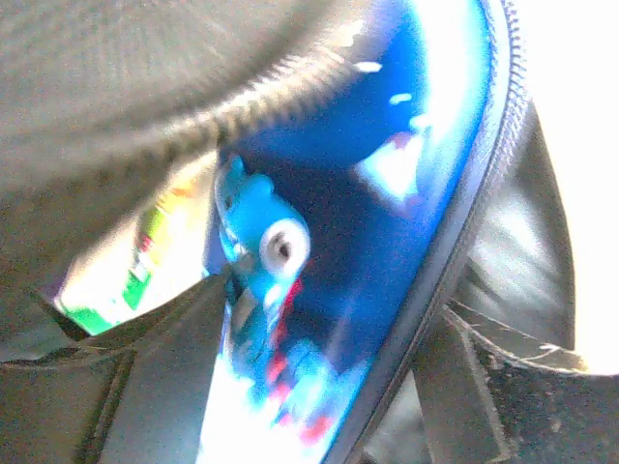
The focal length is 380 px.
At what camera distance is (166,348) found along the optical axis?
3.55 inches

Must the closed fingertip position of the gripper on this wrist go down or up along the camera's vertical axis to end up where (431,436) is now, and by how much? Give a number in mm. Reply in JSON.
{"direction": "down", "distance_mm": 42}

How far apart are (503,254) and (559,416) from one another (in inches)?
5.47

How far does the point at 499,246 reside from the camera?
0.181 meters

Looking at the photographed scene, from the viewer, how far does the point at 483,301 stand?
0.187m

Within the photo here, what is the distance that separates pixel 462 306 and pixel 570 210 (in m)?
0.107

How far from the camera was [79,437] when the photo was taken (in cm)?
6.1

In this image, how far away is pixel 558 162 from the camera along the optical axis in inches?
6.90

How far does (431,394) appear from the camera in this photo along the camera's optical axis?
0.372 ft

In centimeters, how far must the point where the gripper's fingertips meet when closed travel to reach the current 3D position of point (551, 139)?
13.2

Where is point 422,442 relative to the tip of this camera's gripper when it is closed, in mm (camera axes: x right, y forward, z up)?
(56, 48, -89)

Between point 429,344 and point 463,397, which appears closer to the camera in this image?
point 463,397

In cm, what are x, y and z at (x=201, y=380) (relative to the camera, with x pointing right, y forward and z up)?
(-3.6, 11.7, -4.4)

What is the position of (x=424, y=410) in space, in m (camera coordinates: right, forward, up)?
(0.034, 0.122, -0.056)

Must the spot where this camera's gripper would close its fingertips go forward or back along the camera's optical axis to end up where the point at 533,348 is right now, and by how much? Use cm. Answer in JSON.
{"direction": "back", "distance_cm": 7.0}

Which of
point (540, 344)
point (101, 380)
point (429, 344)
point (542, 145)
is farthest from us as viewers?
point (542, 145)

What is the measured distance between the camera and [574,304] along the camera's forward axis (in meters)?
0.179

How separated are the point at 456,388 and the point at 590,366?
3.4 cm

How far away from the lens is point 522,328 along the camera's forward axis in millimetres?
184

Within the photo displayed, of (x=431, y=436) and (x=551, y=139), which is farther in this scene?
(x=551, y=139)

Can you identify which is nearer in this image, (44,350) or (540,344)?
(540,344)

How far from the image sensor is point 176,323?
9.7 cm

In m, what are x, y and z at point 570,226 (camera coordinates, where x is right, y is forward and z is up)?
(0.119, 0.177, 0.005)

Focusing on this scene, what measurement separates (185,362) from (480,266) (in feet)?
0.466

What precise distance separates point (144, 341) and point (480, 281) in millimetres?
156

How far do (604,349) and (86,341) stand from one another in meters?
0.213

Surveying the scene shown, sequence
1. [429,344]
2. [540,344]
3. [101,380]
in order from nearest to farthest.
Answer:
[101,380] → [540,344] → [429,344]
